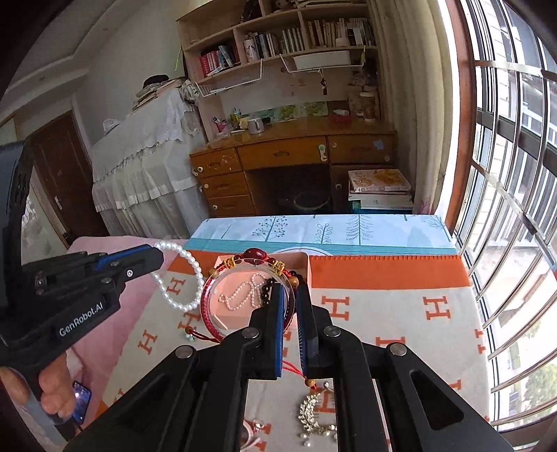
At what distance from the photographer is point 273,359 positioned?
64 mm

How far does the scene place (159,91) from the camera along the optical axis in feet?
3.47

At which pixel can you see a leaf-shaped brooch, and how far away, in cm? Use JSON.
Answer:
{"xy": [306, 412], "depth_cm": 20.8}

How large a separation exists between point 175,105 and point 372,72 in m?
1.30

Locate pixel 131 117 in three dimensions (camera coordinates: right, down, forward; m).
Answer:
(-1.286, -0.994, 1.182)

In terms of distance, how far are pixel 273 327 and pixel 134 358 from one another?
0.43m

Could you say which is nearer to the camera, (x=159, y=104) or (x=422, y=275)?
(x=422, y=275)

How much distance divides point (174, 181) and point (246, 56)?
3.079 ft

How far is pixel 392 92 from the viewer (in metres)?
0.79

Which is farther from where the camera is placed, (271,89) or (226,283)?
(271,89)

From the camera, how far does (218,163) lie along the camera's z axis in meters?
1.18

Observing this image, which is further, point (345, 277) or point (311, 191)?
point (311, 191)

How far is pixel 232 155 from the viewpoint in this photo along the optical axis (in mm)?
1129

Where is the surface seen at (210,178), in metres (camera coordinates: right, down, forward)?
(-0.498, -0.384, 1.263)

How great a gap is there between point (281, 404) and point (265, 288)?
0.22m

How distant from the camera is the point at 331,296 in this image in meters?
0.35

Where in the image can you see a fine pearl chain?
(243, 291)

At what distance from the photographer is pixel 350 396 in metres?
0.04

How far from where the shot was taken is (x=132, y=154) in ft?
4.06
